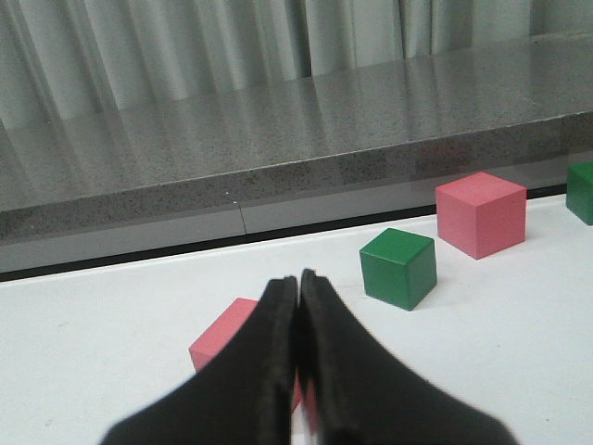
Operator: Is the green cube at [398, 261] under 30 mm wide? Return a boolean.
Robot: false
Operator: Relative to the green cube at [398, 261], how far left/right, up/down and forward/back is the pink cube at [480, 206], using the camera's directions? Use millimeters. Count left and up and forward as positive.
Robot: (-86, +47, +44)
